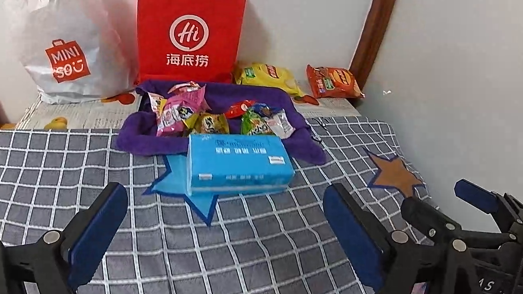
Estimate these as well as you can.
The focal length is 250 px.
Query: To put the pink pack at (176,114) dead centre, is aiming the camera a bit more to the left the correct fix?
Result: yes
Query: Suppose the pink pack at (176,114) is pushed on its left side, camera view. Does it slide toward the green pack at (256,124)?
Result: yes
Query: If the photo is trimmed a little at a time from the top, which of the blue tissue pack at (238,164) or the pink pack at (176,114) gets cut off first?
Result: the pink pack
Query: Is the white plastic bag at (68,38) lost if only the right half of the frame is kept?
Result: yes
